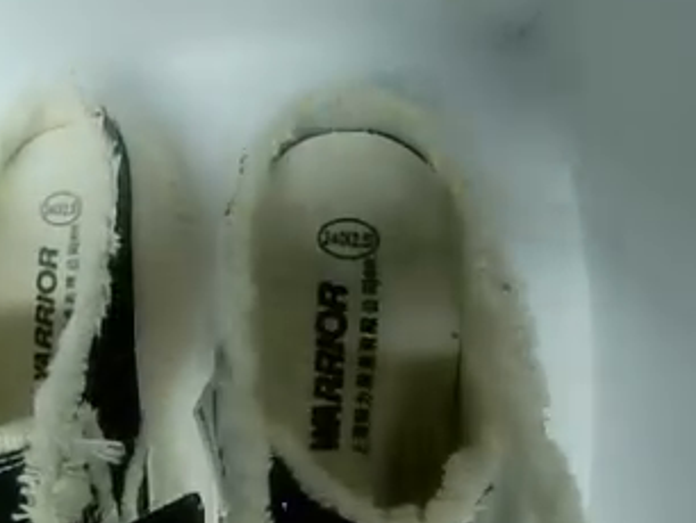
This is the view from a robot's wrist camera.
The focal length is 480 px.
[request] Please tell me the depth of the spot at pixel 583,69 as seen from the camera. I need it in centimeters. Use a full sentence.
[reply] Along the camera's viewing axis, the spot at pixel 583,69 is 16 cm out.
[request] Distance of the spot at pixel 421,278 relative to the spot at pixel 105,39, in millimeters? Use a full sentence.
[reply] The vector from the spot at pixel 105,39 to the spot at pixel 421,278 has a length of 140 mm.
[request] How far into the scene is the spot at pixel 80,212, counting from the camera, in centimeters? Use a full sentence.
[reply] The estimated depth of the spot at pixel 80,212 from the camera is 14 cm.
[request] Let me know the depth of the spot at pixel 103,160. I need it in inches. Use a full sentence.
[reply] Looking through the camera, the spot at pixel 103,160 is about 5 in away.
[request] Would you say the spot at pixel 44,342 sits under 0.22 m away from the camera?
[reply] Yes
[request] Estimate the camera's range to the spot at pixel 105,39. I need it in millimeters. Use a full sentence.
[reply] Relative to the camera, the spot at pixel 105,39 sits at a depth of 149 mm.
